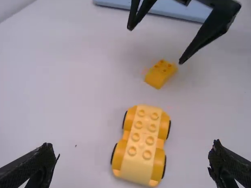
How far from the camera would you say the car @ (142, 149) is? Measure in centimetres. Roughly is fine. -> 17 centimetres
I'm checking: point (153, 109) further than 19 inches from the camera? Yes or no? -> no
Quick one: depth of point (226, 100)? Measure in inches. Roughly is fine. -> 10 inches
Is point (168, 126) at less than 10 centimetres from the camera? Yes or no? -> no
